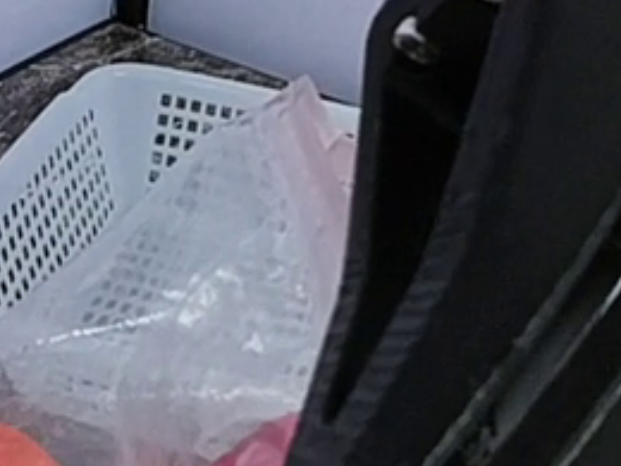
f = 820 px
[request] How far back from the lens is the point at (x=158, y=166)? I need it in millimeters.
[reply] about 559 millimeters
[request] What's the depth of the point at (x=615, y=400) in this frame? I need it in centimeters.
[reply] about 6.9 centimeters
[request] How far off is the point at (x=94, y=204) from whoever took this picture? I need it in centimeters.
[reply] about 52.4 centimeters
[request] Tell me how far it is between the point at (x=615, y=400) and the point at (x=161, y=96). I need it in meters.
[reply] about 0.499 meters
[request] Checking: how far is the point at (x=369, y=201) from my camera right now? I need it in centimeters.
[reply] about 9.8 centimeters
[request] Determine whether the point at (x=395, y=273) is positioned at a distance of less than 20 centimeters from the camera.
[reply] yes
